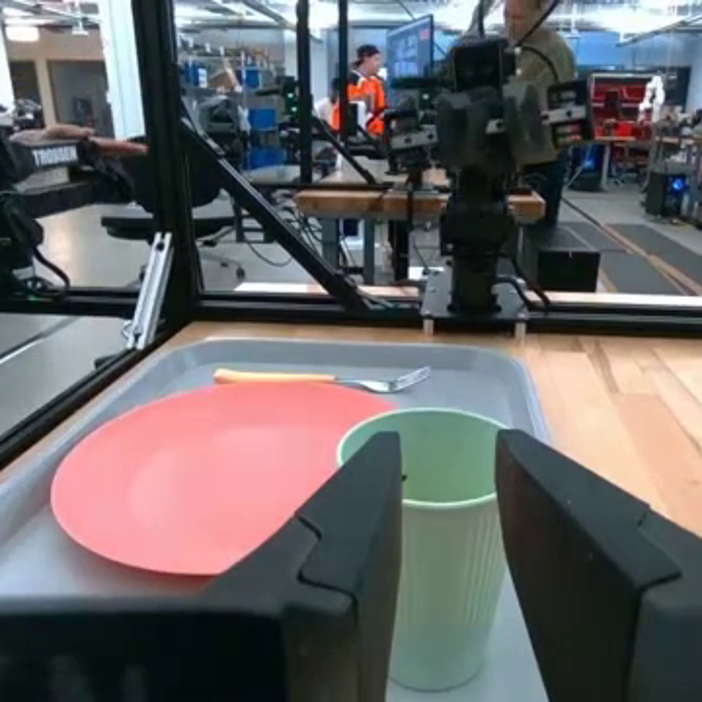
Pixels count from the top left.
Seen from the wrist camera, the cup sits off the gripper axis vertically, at 90 mm down.
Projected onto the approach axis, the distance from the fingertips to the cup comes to 112 mm.
